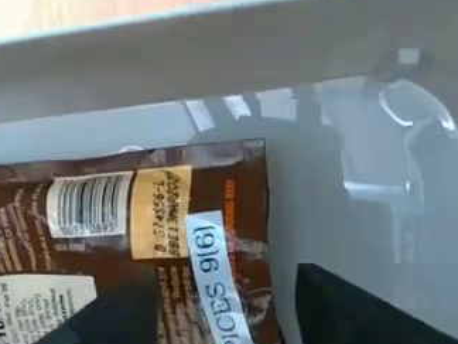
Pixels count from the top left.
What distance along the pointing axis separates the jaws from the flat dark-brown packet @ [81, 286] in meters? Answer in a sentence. Along the gripper's pointing direction, the flat dark-brown packet @ [81, 286] lies ahead of the fingertips by 0.008 m.
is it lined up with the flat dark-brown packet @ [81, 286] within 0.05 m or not Yes.
